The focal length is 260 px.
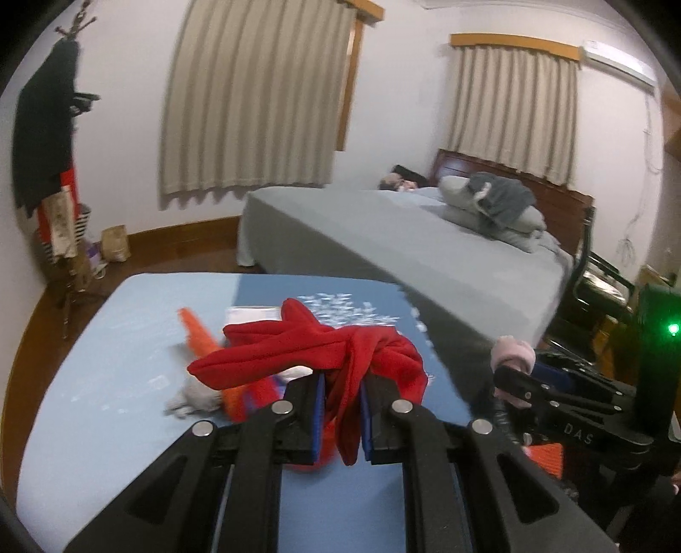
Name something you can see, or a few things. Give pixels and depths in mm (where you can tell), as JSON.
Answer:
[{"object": "table", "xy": [106, 362]}, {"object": "orange strip", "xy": [199, 335], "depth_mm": 241}]

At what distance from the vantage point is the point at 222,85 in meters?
1.333

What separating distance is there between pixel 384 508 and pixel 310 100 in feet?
8.116

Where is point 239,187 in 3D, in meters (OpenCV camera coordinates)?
(-0.834, -0.845, 1.927)

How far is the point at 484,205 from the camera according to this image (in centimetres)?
129.3

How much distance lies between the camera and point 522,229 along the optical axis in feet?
4.128

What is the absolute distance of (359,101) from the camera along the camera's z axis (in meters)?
2.165

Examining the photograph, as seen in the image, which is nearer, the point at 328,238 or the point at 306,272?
the point at 328,238

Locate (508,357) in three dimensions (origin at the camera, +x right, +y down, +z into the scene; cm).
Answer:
(13.3, 5.4, 17.0)

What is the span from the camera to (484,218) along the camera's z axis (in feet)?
4.507

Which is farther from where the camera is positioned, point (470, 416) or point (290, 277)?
point (290, 277)

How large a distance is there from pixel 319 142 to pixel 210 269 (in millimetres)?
1461

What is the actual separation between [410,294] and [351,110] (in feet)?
7.607

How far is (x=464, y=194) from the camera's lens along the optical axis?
4.788 ft

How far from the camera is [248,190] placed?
1.987 m

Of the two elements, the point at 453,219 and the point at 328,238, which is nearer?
the point at 328,238

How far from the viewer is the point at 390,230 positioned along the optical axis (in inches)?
42.62

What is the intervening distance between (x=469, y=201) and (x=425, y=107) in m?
1.966
